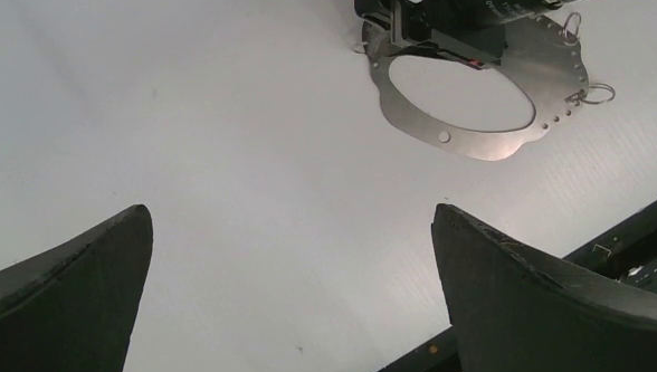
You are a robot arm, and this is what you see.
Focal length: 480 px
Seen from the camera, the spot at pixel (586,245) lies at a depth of 386 millimeters.
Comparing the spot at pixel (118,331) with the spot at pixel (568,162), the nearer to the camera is the spot at pixel (118,331).
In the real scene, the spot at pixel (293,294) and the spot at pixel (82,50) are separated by 255 millimeters, point to point.
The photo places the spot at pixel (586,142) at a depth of 372 millimeters.
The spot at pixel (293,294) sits 390 millimeters from the camera.
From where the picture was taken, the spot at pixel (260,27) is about 356 millimeters away.
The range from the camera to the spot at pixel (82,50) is 358 millimeters.
